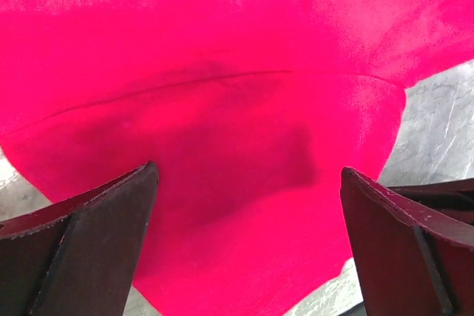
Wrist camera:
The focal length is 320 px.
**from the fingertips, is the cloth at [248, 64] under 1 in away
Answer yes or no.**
no

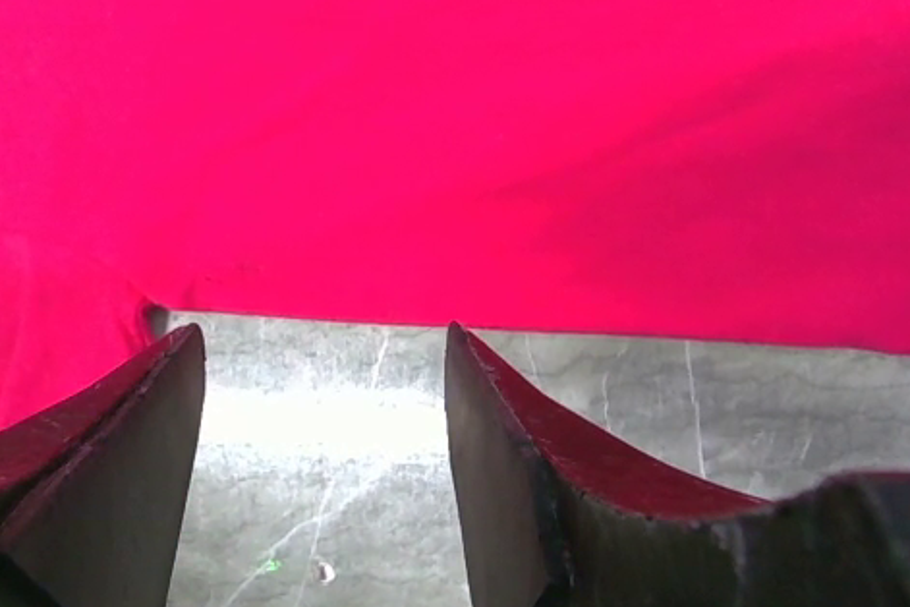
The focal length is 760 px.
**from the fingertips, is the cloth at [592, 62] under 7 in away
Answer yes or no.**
yes

